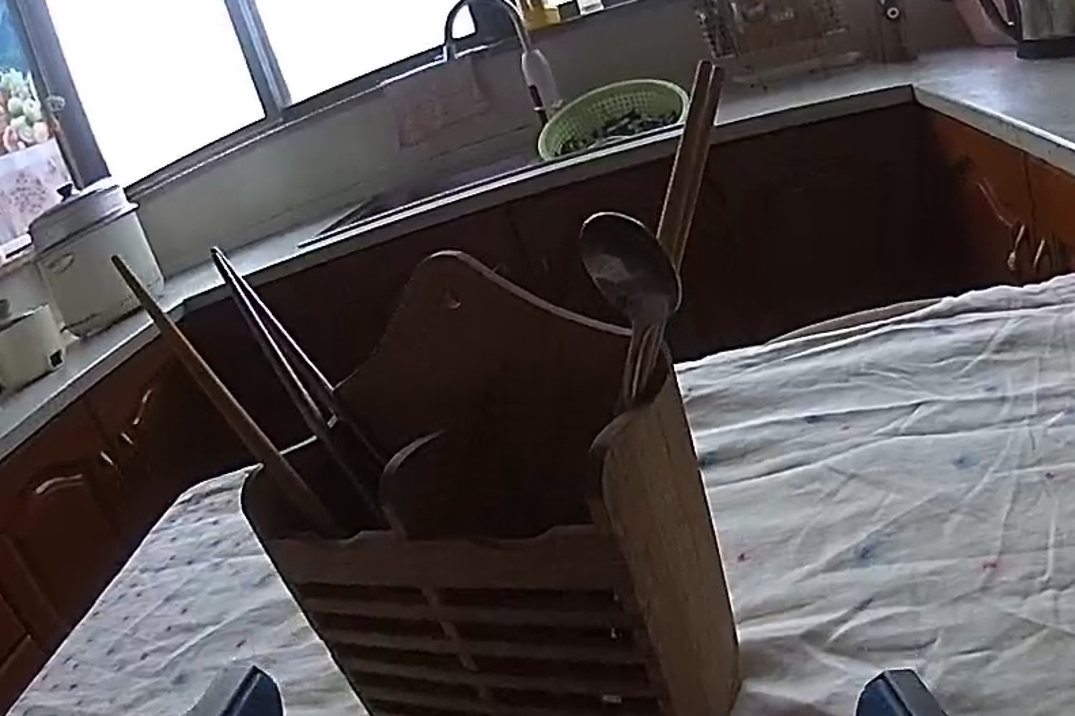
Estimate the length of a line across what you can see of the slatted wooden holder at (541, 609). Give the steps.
Physical span ≈ 18.1 cm
Edge pixels: (359, 416), (727, 711)
Apparent span = √((727 − 359)² + (711 − 416)²) = 472 px
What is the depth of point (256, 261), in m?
1.62
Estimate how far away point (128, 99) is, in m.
2.12
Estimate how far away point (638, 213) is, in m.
1.36
